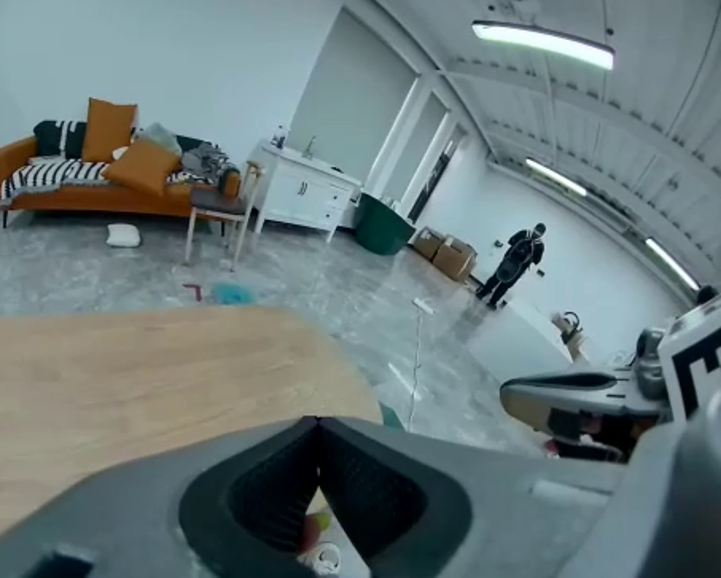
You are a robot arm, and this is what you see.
Need to know the nearer one: the spot at 505,136 or the spot at 105,242.

The spot at 105,242.

How far from the camera would you say the spot at 271,160 is in cm?

187 cm.

how far apart the spot at 105,242 and the spot at 505,136
In cm, please.

554 cm.

Depth estimate for the spot at 139,128, please. In cm, please.

120 cm.

Depth to the spot at 171,174, please. In cm, please.

128 cm.

The spot at 347,212 and the spot at 174,94: which one is nearer to the camera?

The spot at 174,94.

Judging from the image, how far is the spot at 174,94 from the spot at 271,160 in cm?

100 cm.

Distance of the spot at 139,128 relative to the spot at 347,212 in cm?

264 cm.

